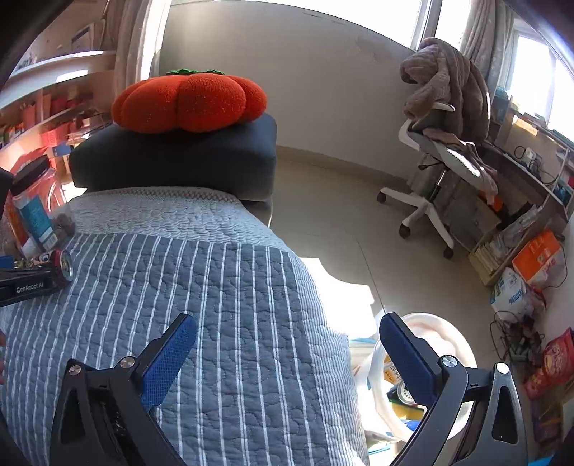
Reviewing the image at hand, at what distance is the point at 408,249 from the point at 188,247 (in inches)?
37.60

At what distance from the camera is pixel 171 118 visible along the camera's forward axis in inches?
11.62

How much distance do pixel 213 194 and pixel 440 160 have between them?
0.942 m

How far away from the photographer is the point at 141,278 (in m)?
0.250

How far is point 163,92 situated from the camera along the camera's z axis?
259 millimetres

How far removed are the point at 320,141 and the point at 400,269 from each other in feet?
3.144

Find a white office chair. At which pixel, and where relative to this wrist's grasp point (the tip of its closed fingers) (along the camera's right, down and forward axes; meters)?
[437, 157], offset (0.668, -0.459, 0.633)

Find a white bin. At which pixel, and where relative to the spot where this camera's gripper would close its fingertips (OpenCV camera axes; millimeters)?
[459, 344], offset (257, 104, 109)

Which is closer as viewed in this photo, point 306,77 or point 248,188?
point 248,188

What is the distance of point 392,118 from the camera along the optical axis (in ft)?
3.827

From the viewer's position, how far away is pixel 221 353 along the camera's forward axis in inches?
8.41

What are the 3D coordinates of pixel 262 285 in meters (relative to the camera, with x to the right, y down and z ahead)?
(-0.034, 0.044, 0.286)

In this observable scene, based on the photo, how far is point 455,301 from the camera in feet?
2.484

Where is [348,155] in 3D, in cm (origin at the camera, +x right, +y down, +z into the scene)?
(41.6, -66.1, 137.9)

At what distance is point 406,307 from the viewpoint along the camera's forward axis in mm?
683

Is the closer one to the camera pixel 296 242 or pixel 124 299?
pixel 124 299

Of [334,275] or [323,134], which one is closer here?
[334,275]

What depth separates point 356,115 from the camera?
117.4 cm

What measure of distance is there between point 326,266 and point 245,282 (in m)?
0.493

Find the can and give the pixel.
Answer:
(60, 266)
